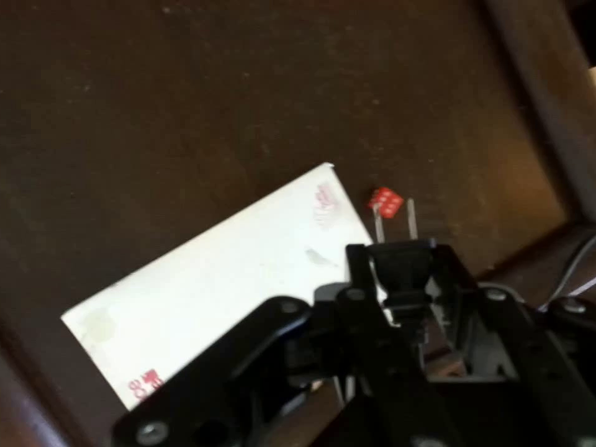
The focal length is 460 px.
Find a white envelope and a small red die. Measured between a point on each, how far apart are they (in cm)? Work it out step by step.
White envelope: at (234, 267), depth ≈ 28.8 cm
Small red die: at (387, 202), depth ≈ 28.7 cm
Difference across the image ≈ 10.5 cm
Depth difference = 28.8 − 28.7 = 0.1 cm
Total distance = √(difference across the image² + depth difference²) = √(10.5² + 0.1²) = 10.5 cm
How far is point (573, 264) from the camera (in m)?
0.30
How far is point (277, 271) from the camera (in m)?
0.29
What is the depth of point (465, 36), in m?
0.30
